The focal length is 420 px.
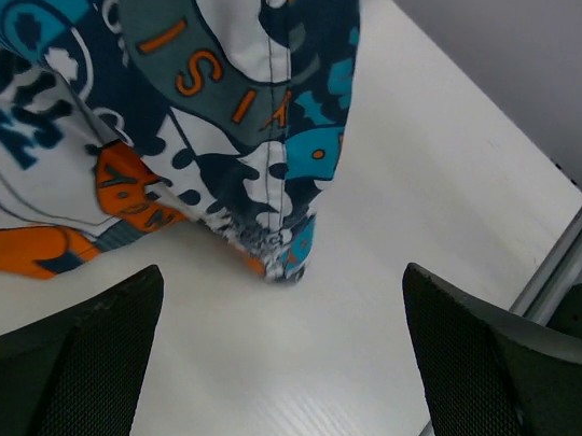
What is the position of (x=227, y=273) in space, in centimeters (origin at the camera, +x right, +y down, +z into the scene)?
(-5.1, 4.6, 33.9)

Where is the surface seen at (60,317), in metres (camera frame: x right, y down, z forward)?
(-0.055, 0.024, 0.099)

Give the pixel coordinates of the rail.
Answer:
(562, 287)

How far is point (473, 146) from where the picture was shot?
0.512m

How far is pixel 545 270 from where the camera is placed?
1.509ft

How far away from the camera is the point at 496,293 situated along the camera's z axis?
0.423 metres

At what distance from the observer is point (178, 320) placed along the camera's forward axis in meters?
0.311

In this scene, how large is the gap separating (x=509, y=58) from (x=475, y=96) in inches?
3.42

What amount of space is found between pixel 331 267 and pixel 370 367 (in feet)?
0.293

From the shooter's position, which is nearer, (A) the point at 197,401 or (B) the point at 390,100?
(A) the point at 197,401

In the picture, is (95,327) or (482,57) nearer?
(95,327)

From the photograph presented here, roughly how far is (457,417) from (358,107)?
1.347 feet

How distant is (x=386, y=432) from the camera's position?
32.5 cm

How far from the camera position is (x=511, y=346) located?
81 millimetres

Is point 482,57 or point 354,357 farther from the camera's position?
point 482,57

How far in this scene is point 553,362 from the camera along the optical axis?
69 mm

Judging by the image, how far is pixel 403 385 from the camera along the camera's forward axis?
1.138ft

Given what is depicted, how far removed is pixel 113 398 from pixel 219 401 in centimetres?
20.8
